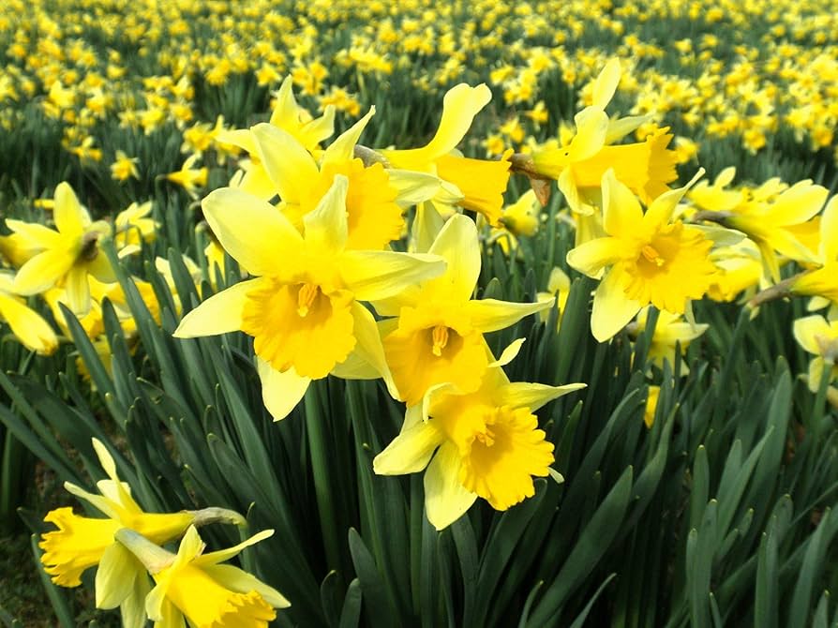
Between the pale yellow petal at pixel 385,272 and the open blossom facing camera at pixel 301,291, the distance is 3 cm.
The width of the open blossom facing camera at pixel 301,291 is 8 cm.
